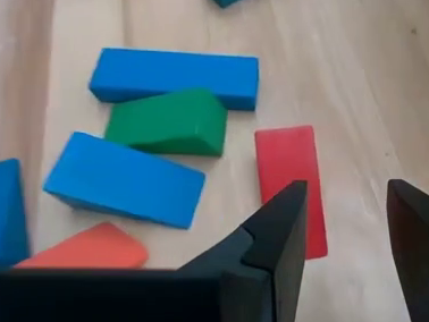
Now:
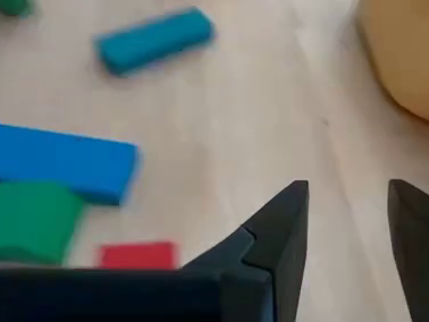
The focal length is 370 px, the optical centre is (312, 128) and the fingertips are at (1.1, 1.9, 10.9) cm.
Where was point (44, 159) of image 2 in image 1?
[190, 73]
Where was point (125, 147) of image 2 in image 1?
[249, 60]
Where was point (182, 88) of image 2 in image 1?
[281, 11]
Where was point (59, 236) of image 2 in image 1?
[218, 128]
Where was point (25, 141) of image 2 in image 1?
[171, 60]
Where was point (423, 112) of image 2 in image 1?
out of view
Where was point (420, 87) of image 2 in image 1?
out of view
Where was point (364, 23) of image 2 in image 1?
out of view
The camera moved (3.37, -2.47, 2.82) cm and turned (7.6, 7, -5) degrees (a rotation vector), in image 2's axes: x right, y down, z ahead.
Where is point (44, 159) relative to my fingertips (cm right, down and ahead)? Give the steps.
In image 1: (190, 73)
Lens distortion: small
Without the rotation = (190, 73) rotated by (-7.6, -7, 5) degrees = (143, 108)
Parallax in x = 143 - 44 = 99 px
Pixels from centre = 143 - 312 = -169 px
Depth = (focal length * move right - pixels from centre * move ahead) / parallax = (370 * 3.37 - (-169) * 2.82) / 99 = (1246.9 - (-476.58)) / 99 = 1723.48 / 99 = 17.4 cm
Right of the camera = (x - centre x) * depth / focal length = (44 - 312) * 17.4 / 370 = -12.6 cm
Down from the camera = (y - centre y) * depth / focal length = (159 - 128) * 17.4 / 370 = 1.5 cm
Offset = (right, down, depth) - fingertips = (-12.6, 1.5, 17.4) - (1.1, 1.9, 10.9) = (-13.7, -0.4, 6.5) cm
Would closing now pinch that exact spot? no
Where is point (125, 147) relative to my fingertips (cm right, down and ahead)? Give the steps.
In image 1: (249, 60)
Lens distortion: small
Without the rotation = (249, 60) rotated by (-7.6, -7, 5) degrees = (207, 101)
Parallax in x = 207 - 125 = 82 px
Pixels from centre = 207 - 312 = -105 px
Depth = (focal length * move right - pixels from centre * move ahead) / parallax = (370 * 3.37 - (-105) * 2.82) / 82 = (1246.9 - (-296.1)) / 82 = 1543 / 82 = 18.8 cm
Right of the camera = (x - centre x) * depth / focal length = (125 - 312) * 18.8 / 370 = -9.5 cm
Down from the camera = (y - centre y) * depth / focal length = (147 - 128) * 18.8 / 370 = 1.0 cm
Offset = (right, down, depth) - fingertips = (-9.5, 1.0, 18.8) - (1.1, 1.9, 10.9) = (-10.6, -0.9, 7.9) cm
Would closing now pinch that exact spot? no
